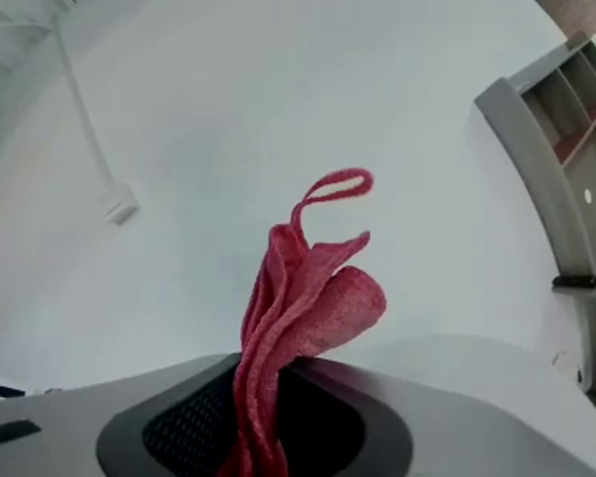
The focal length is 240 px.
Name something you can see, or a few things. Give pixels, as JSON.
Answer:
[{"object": "cloth", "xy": [298, 325]}]

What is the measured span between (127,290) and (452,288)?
0.847 m

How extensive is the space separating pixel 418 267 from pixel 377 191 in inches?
8.09

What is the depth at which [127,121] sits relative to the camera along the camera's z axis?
55.8cm

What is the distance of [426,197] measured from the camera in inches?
21.84

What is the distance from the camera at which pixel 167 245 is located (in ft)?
1.835

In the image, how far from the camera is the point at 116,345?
1.822 ft

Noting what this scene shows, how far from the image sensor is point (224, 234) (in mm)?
560

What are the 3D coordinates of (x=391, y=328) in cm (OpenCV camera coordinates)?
(22.7, 21.4, 54.9)

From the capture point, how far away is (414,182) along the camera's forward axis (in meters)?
0.555

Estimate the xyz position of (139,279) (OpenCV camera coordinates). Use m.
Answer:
(-0.423, 0.112, 0.558)

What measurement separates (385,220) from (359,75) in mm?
384

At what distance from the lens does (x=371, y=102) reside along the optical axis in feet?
1.828

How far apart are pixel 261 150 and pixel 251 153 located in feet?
0.081

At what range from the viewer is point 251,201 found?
56.0 cm
